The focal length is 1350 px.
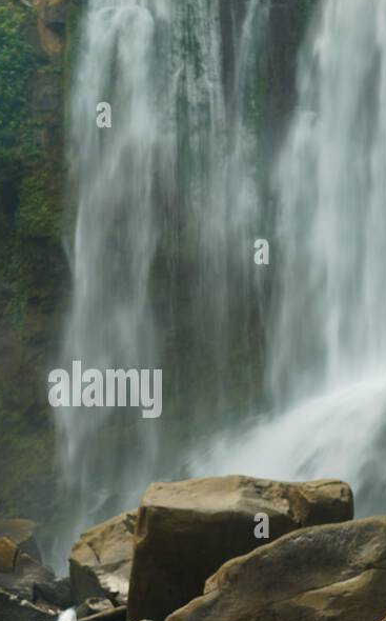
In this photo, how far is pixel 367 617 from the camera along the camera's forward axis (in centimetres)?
890

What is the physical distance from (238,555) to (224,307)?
52.9 feet

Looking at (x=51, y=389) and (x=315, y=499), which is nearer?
(x=315, y=499)

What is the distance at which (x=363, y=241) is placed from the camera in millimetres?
24899

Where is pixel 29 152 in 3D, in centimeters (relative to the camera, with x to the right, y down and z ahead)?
(-376, -363, 3146)

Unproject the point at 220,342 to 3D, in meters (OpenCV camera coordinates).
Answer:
(0.56, 0.67, 28.03)

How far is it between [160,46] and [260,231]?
4970 millimetres

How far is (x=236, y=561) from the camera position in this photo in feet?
32.3

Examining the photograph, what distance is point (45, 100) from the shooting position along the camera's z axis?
31.7 meters

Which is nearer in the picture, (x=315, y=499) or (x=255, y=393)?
(x=315, y=499)

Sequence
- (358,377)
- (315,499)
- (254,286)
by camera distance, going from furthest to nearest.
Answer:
(254,286)
(358,377)
(315,499)

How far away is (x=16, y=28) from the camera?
31.7 m

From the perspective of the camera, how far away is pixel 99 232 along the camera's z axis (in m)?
29.7

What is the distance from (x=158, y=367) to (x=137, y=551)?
16036 millimetres

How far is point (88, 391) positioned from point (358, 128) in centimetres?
801

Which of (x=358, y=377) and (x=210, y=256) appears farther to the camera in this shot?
(x=210, y=256)

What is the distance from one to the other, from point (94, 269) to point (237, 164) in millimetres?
3853

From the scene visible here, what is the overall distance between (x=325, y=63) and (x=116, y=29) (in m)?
5.86

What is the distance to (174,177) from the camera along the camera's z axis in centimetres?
2915

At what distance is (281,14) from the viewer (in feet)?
94.5

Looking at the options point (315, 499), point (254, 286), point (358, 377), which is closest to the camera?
point (315, 499)

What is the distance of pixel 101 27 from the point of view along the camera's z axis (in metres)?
31.0

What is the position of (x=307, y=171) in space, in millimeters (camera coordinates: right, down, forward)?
(2212, -2683, 26870)
